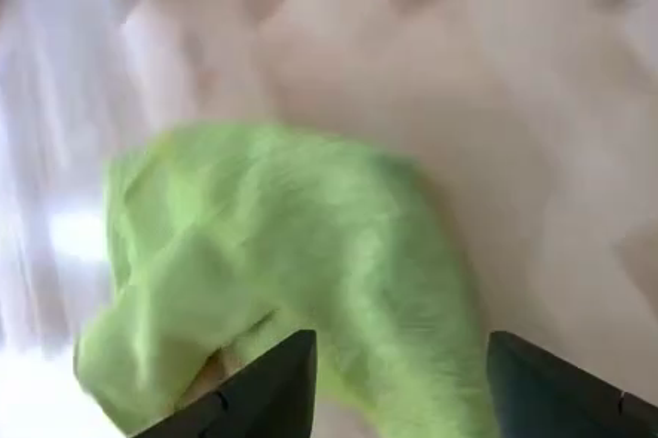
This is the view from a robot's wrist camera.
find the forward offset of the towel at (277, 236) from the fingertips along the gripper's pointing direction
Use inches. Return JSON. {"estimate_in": 3.5}
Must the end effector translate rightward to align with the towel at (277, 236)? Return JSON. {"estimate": false}
